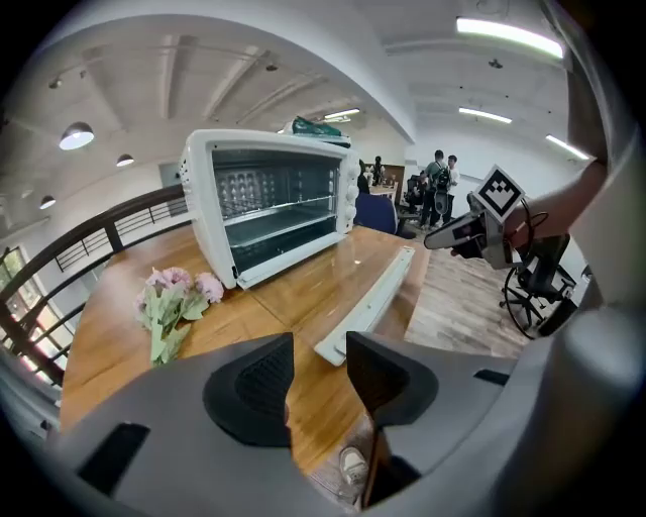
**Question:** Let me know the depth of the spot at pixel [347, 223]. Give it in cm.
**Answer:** The camera is 48.9 centimeters from the spot at pixel [347, 223].

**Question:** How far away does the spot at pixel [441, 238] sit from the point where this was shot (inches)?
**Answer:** 8.9 inches, roughly.

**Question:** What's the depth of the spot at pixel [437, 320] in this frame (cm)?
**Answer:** 101.3 centimeters or so.

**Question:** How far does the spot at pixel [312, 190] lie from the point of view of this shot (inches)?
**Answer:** Around 19.0 inches.

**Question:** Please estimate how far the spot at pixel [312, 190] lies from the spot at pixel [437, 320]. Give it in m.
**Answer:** Estimated: 1.332 meters.

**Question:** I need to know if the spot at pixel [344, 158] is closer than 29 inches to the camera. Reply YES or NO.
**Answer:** YES.

